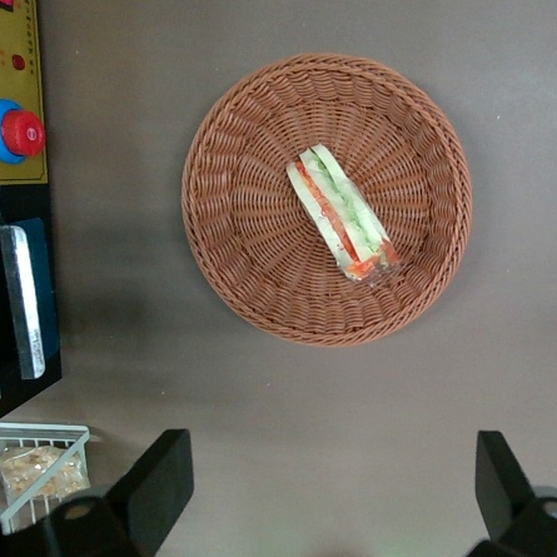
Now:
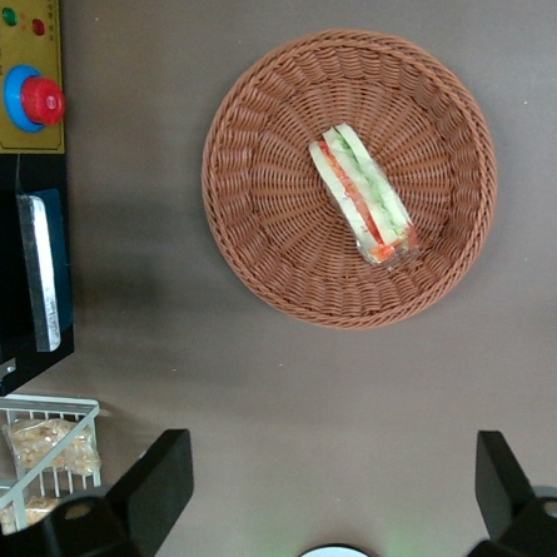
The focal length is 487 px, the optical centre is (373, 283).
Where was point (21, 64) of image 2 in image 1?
[1, 98]
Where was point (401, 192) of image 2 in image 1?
[379, 209]
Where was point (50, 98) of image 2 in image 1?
[31, 130]
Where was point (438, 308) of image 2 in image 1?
[423, 322]
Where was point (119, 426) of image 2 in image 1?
[109, 451]
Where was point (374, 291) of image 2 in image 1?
[358, 307]
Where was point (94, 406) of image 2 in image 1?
[84, 431]
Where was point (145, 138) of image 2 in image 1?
[127, 165]
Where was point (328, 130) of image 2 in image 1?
[304, 151]
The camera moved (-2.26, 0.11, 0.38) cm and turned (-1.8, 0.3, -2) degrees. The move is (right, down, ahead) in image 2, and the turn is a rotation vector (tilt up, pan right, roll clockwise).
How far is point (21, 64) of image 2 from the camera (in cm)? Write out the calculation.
Match in image 1: (1, 98)
Lens distortion: small
Corrected for the turn = (1, 98) rotated by (1.8, -0.3, 2) degrees = (-1, 66)
Disparity in x = -1 - 21 = -22 px
Pixels from centre = -1 - 373 = -374 px
Depth = (focal length · move right - pixels from centre · move ahead) / disparity = (487 · (-2.26) - (-374) · 0.38) / (-22) = (-1100.62 - (-142.12)) / (-22) = -958.5 / (-22) = 43.6 cm
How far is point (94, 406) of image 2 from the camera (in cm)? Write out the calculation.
Match in image 1: (84, 431)
Lens distortion: small
Corrected for the turn = (84, 431) rotated by (1.8, -0.3, 2) degrees = (78, 405)
Disparity in x = 78 - 94 = -16 px
Pixels from centre = 78 - 373 = -295 px
Depth = (focal length · move right - pixels from centre · move ahead) / disparity = (487 · (-2.26) - (-295) · 0.38) / (-16) = (-1100.62 - (-112.1)) / (-16) = -988.52 / (-16) = 61.8 cm
